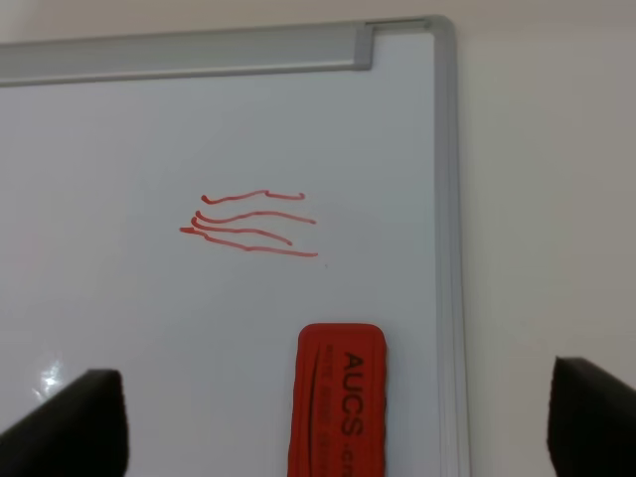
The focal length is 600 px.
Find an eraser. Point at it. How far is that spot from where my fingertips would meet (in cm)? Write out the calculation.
Where the fingertips would meet: pixel (332, 390), depth: about 12.0 cm
Eraser: pixel (339, 397), depth: about 38.1 cm
Ahead = object depth - fingertip depth = 38.1 - 12.0 = 26.1 cm
Right of the fingertips: about 0.9 cm
Down from the fingertips: about 6.9 cm
Distance = sqrt(ahead^2 + right^2 + down^2) = sqrt(26.1^2 + 0.9^2 + 6.9^2) = 27.0 cm
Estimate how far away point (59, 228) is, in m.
0.492
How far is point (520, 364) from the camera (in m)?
0.407
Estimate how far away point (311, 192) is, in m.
0.476
